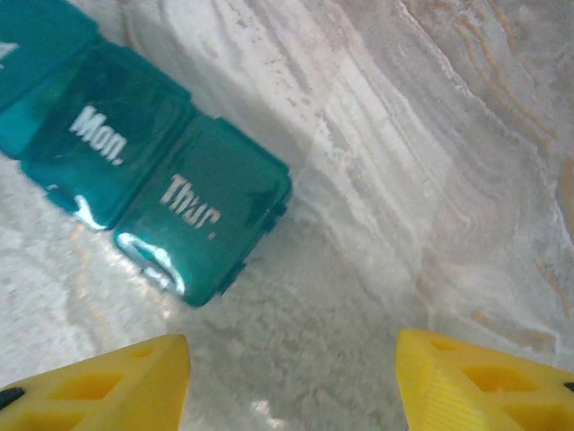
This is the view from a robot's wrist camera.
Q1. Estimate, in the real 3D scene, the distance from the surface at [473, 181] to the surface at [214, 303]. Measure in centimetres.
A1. Around 8.2 cm.

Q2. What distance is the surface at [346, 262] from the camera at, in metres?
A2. Around 0.101 m.

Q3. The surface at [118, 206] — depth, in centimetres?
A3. Around 8.3 cm.

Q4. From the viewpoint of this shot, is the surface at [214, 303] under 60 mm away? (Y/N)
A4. N.

